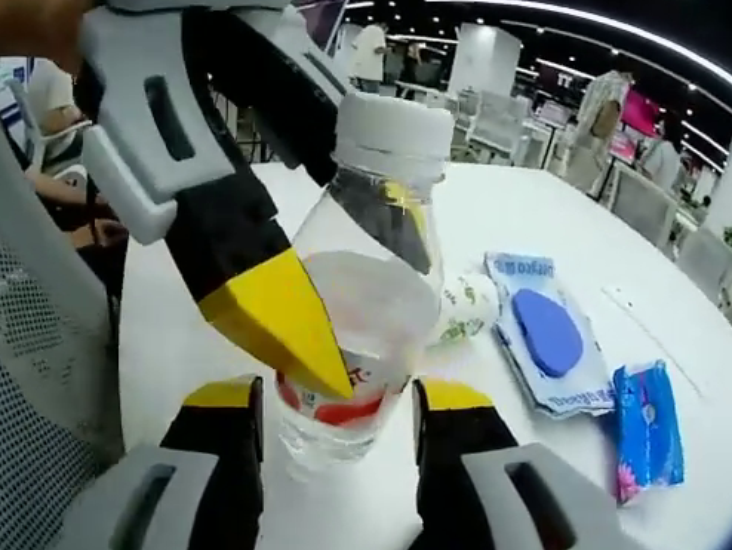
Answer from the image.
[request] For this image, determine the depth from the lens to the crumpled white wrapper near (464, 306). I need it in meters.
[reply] 0.210 m
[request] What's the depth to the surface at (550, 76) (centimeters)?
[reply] 261.6 cm
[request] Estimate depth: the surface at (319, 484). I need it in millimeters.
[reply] 147 mm
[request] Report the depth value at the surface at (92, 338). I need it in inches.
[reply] 6.2 in
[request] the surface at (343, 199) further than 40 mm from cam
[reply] yes
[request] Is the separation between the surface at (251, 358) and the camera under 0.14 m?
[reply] no
